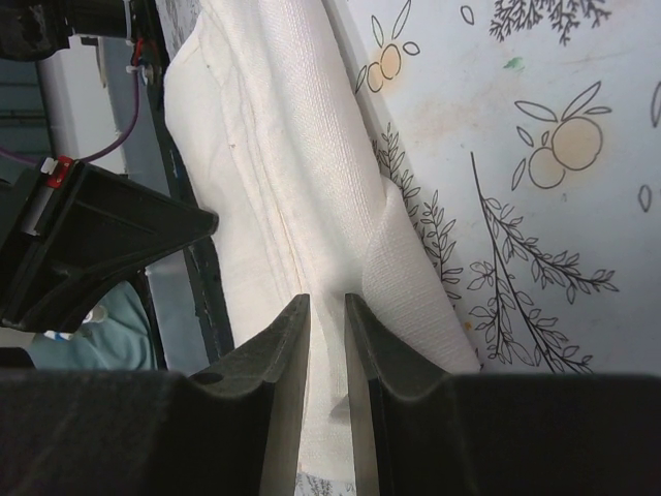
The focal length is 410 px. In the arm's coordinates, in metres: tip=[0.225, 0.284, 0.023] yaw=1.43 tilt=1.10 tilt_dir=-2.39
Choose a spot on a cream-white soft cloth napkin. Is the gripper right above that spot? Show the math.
Cream-white soft cloth napkin: pixel (264, 123)
Spot straight below the gripper: (334, 302)
Offset right in the image ≈ -0.046 m
Offset up in the image ≈ 0.064 m
Image right, in the arm's axes = (cos(yaw), sin(yaw)) = (cos(1.43), sin(1.43)) = (0.140, 0.990)
Image up, in the arm's axes = (-sin(yaw), cos(yaw)) = (-0.990, 0.140)
Move = offset right · image right + offset up · image up = -0.046 · (0.140, 0.990) + 0.064 · (-0.990, 0.140) = (-0.070, -0.037) m
Target = tip + move = (0.225, 0.284) + (-0.070, -0.037) = (0.155, 0.247) m
Distance to move = √((-0.070)² + (-0.037)²) = 0.079 m
Lined up (within 0.02 m)? 0.079 ≥ 0.02, so no
